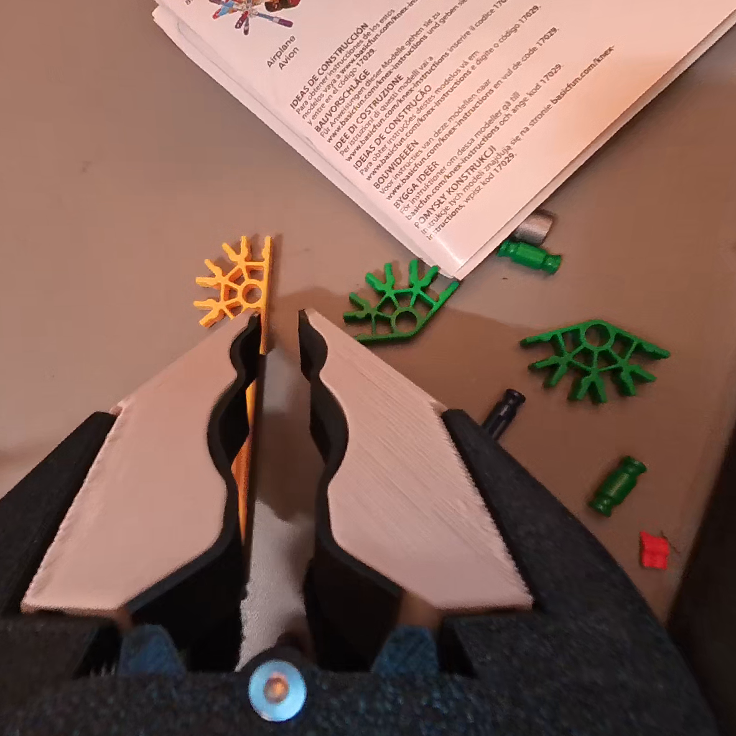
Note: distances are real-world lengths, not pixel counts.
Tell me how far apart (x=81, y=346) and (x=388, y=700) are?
152 mm

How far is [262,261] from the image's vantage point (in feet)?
0.526

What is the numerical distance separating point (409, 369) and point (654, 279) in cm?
7.5

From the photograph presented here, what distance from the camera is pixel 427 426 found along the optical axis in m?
0.094

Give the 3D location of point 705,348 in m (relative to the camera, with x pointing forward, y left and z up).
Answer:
(0.161, -0.093, 0.006)

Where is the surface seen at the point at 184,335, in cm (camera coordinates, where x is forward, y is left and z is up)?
(15.9, 6.2, 1.1)

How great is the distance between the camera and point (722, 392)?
160 millimetres

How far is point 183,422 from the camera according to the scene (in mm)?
88

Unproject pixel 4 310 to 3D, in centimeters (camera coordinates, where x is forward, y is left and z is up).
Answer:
(15.8, 12.9, 2.1)

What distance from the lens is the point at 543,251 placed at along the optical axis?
15.7 cm

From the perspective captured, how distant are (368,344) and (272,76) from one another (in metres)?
0.089

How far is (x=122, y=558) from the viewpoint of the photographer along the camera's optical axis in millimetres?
64

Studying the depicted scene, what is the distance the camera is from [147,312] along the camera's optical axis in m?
0.159

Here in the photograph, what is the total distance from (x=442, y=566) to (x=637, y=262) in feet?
0.421

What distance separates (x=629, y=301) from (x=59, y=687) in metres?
0.165

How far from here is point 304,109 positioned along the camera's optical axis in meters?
0.152

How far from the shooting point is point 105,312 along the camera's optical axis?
0.522 feet
